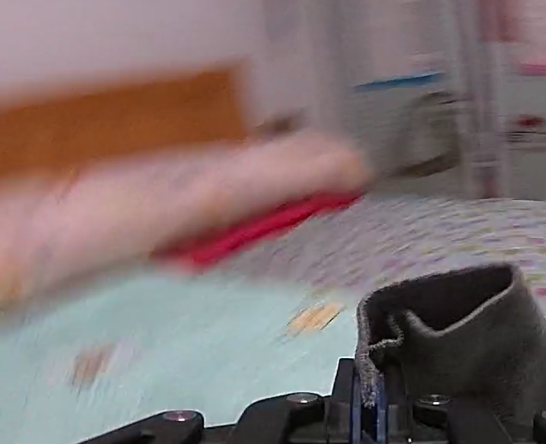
Query: Can you tell how far pixel 109,293 is from the camera?
1: 1.19 m
2: 0.56 m
Result: 1
Query: What's the spatial distance between pixel 204,8 and pixel 452,55?
1: 0.64 m
2: 0.38 m
3: 0.22 m
4: 1.09 m
Result: 4
Query: How far does the camera sit from pixel 452,55?
1: 2.35 m
2: 24.45 m
3: 5.12 m
4: 11.19 m
Result: 1
Query: Can you tell how far pixel 66,366 is from the camera?
1: 0.89 m
2: 1.74 m
Result: 1
